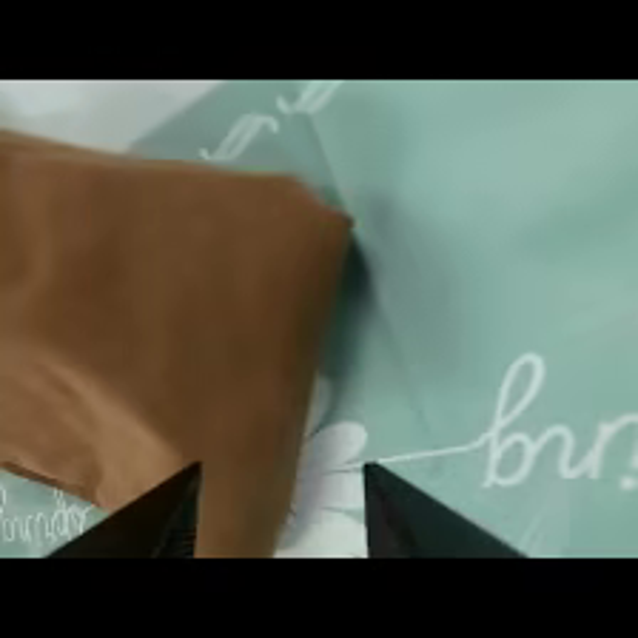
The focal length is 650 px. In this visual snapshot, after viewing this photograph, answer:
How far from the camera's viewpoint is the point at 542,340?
169 mm

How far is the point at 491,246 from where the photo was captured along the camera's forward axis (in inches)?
6.70

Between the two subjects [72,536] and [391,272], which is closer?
[391,272]

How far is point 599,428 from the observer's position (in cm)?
16.6

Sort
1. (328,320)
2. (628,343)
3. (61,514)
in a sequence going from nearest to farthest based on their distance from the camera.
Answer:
(628,343)
(328,320)
(61,514)

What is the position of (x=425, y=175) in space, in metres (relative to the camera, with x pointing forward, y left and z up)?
(0.176, -0.040, 0.049)

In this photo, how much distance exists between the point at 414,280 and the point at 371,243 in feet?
0.055

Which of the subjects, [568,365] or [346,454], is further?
[346,454]

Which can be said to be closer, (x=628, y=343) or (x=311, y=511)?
(x=628, y=343)

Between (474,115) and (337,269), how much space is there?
0.058m

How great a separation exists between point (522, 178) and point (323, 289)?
0.217ft

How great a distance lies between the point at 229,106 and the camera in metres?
0.207

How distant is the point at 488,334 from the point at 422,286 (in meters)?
0.023

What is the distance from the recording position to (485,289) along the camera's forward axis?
17.4cm

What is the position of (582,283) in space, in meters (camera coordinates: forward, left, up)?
(0.159, -0.074, 0.018)

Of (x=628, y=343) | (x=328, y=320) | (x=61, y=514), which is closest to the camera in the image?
(x=628, y=343)

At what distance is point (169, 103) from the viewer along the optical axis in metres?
0.220

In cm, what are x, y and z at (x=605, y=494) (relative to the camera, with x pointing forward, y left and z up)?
(17.0, -8.5, -3.6)

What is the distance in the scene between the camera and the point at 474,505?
195mm

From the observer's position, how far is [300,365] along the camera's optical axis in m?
0.214

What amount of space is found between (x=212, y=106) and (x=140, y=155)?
37 millimetres

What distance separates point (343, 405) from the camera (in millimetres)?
215

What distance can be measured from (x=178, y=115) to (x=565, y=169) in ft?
0.411
